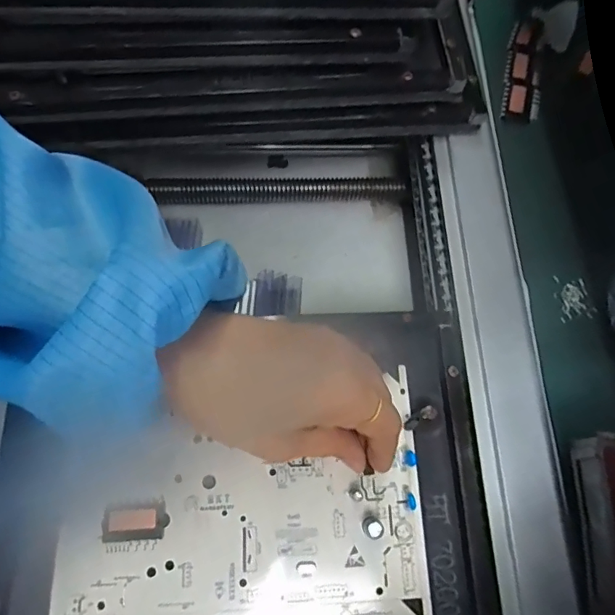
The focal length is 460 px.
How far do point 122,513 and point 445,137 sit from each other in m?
0.33

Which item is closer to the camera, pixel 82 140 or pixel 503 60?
pixel 82 140

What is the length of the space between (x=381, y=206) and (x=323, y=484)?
284 millimetres

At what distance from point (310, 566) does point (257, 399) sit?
0.391 ft

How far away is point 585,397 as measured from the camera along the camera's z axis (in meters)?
0.29

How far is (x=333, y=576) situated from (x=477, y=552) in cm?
8.5

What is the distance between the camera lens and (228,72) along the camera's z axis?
297mm

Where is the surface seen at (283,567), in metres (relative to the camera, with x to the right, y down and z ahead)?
(-0.014, 0.147, 0.261)

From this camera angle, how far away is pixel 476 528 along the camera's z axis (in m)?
0.27

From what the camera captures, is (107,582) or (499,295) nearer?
(107,582)

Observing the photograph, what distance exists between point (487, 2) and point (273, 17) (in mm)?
212

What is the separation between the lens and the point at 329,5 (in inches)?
11.08

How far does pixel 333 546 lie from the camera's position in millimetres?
265

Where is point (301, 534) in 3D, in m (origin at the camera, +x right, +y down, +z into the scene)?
(-0.004, 0.131, 0.266)

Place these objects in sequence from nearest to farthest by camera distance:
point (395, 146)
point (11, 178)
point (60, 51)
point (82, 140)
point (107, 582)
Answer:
point (11, 178) → point (107, 582) → point (60, 51) → point (82, 140) → point (395, 146)

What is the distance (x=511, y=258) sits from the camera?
323 millimetres

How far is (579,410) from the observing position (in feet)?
0.94

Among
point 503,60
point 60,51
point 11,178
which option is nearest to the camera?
point 11,178

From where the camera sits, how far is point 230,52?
0.957 feet

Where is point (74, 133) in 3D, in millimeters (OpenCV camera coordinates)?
(-160, -119, 316)

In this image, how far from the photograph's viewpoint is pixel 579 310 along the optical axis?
1.023ft

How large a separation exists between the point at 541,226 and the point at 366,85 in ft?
0.52
